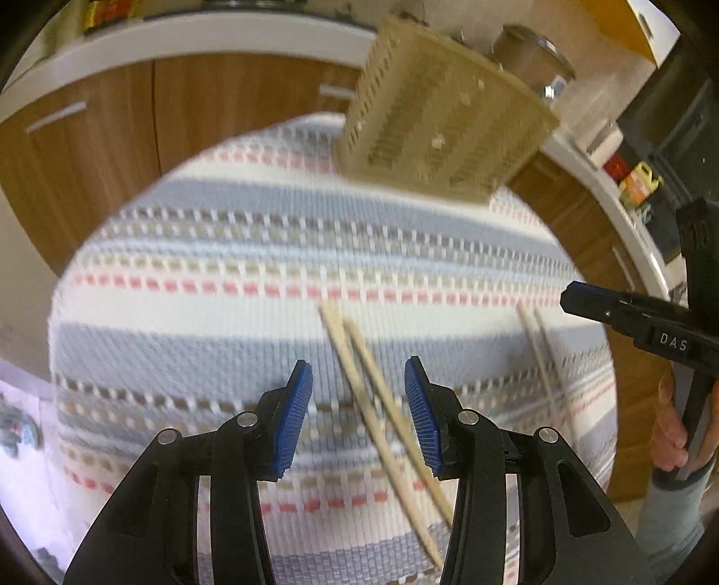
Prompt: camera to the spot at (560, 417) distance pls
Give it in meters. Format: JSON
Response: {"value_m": 0.195}

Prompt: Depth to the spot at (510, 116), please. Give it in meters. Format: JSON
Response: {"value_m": 0.172}

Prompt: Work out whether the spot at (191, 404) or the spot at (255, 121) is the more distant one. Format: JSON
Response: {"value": "spot at (255, 121)"}

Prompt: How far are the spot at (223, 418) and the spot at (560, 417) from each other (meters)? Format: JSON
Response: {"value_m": 0.278}

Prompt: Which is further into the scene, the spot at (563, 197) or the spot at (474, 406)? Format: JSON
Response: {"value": "spot at (563, 197)"}

